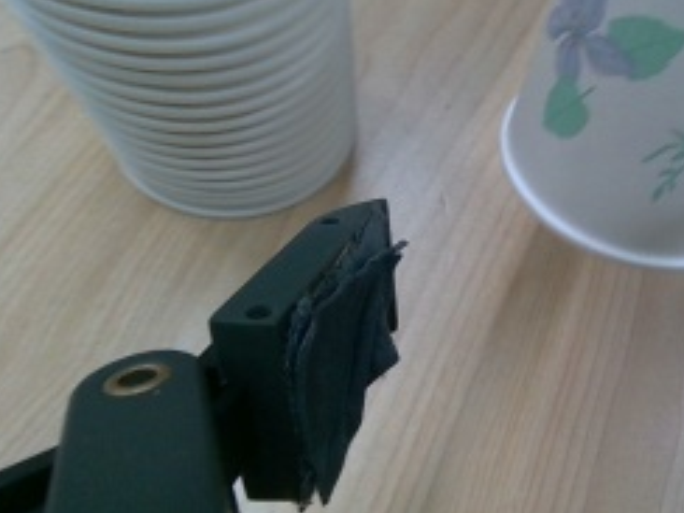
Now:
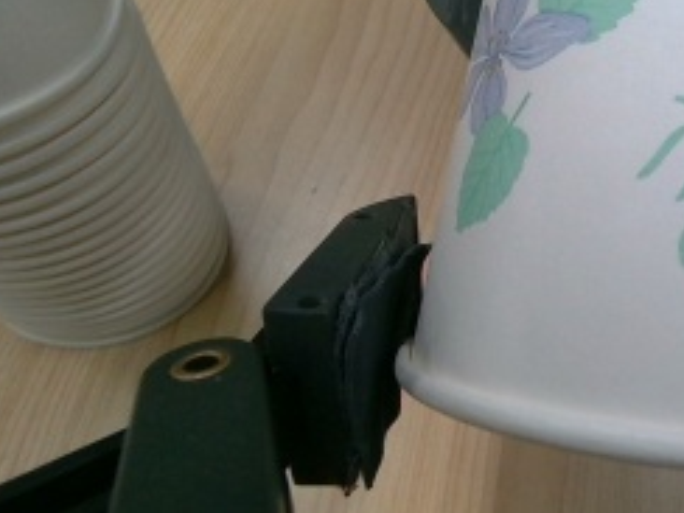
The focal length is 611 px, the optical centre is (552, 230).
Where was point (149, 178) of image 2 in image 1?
[314, 34]
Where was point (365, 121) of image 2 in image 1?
[509, 49]
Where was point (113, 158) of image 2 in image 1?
out of view
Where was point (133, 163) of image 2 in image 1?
[305, 11]
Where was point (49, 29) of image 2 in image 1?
out of view
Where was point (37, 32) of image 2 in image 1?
out of view
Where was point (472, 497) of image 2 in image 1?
[568, 464]
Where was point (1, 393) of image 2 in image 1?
[110, 242]
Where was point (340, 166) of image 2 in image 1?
[478, 88]
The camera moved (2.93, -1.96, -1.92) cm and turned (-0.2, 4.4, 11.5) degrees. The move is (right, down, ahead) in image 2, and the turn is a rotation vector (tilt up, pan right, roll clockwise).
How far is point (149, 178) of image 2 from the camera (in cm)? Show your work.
In image 1: (314, 34)
Lens distortion: small
With the camera's turn undone = (314, 34) rotated by (0.2, -4.4, -11.5) degrees = (222, 83)
Parallax in y = 83 − 178 = -95 px
Pixels from centre = 83 − 230 = -147 px
Depth = (focal length × move down − pixels from centre × move ahead) ÷ parallax = (611 × (-1.96) − (-147) × (-1.92)) ÷ (-95) = (-1197.56 − 282.24) ÷ (-95) = -1479.8 ÷ (-95) = 15.6 cm
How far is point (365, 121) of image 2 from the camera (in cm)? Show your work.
In image 1: (509, 49)
Lens distortion: small
With the camera's turn undone = (509, 49) rotated by (0.2, -4.4, -11.5) degrees = (426, 62)
Parallax in x = 426 − 365 = 61 px
Pixels from centre = 426 − 552 = -126 px
Depth = (focal length × move right − pixels from centre × move ahead) ÷ parallax = (611 × 2.93 − (-126) × (-1.92)) ÷ 61 = (1790.23 − 241.92) ÷ 61 = 1548.31 ÷ 61 = 25.4 cm
